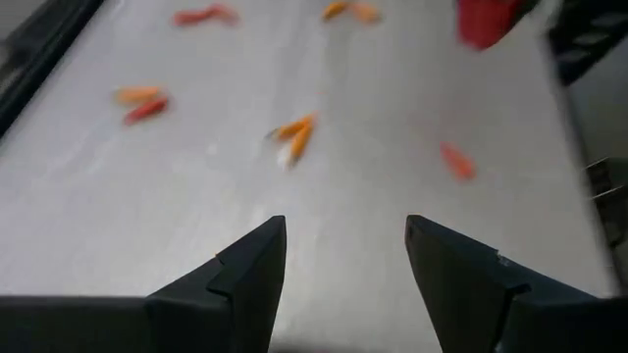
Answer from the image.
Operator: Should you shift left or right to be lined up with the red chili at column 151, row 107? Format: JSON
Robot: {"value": "left"}
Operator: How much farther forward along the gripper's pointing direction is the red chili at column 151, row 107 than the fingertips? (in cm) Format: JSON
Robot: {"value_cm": 31.7}
